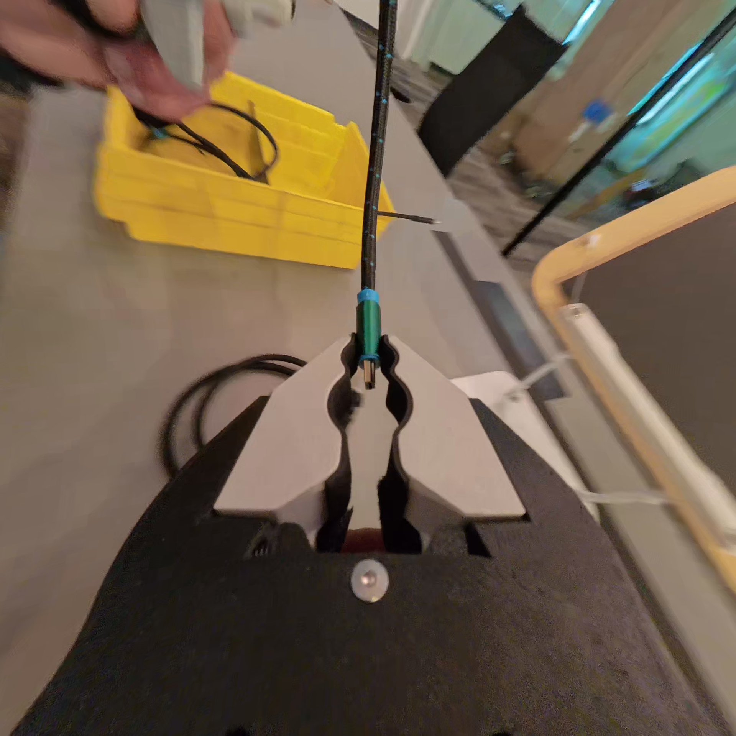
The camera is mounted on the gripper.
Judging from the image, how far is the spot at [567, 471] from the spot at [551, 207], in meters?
approx 1.680 meters

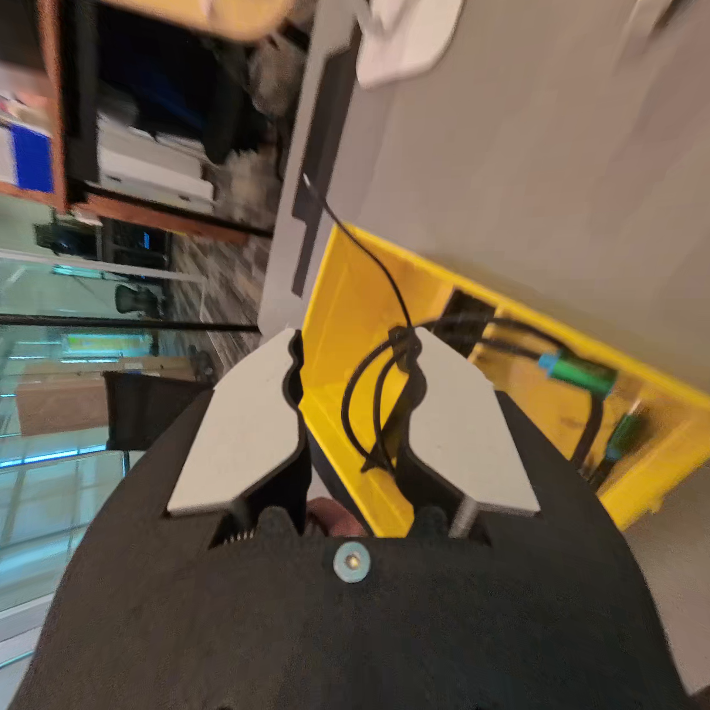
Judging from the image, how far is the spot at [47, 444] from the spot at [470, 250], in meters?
approx 7.132 meters

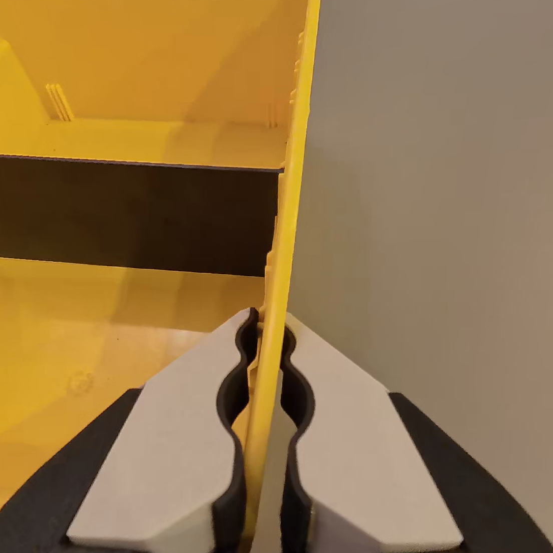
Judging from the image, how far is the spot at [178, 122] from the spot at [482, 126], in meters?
approx 0.213 meters

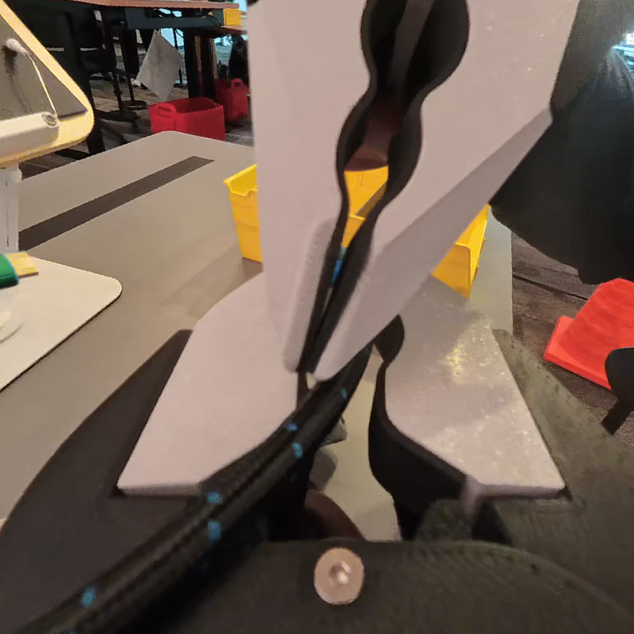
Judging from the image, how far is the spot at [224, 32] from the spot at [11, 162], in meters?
approx 3.163 meters

